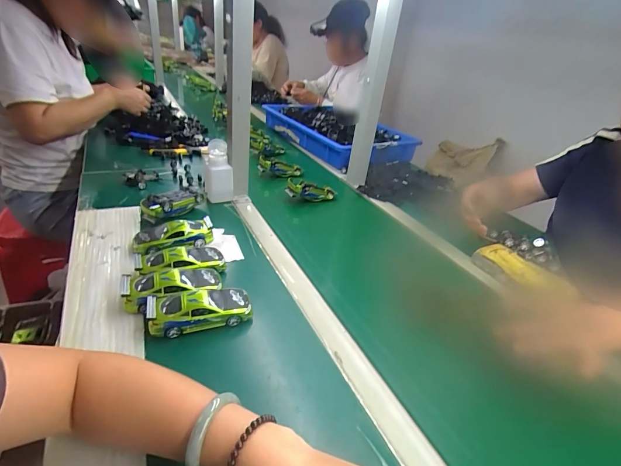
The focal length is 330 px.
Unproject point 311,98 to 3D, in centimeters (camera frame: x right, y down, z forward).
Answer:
(0.7, -67.2, 166.9)

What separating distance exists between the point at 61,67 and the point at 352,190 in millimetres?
888

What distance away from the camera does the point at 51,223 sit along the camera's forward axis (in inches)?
39.48

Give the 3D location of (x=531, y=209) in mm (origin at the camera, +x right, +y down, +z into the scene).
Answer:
(563, -59, 849)

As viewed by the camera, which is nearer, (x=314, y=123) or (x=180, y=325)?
(x=180, y=325)

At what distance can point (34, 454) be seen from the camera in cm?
49.0

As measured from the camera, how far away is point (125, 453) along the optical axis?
0.301m

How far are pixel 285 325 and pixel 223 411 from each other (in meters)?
0.199

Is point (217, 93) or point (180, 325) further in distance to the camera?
point (217, 93)

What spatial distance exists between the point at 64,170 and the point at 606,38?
2.116 m

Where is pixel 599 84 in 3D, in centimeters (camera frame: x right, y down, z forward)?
(132.0, -67.9, 152.1)

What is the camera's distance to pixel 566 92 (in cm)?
156.9

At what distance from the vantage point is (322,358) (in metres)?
0.423

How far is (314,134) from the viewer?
1093 millimetres

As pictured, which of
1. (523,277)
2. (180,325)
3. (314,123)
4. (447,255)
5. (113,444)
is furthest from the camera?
(314,123)

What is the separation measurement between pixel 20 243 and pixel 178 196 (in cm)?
73.4

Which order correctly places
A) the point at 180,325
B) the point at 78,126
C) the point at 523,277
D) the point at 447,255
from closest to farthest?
the point at 180,325
the point at 523,277
the point at 447,255
the point at 78,126

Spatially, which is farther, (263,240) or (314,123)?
(314,123)

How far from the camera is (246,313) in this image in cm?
45.6

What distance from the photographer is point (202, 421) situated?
266mm

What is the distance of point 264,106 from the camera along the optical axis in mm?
1358

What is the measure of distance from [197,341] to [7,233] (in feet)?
3.224

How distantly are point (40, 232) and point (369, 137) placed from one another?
102.6 centimetres
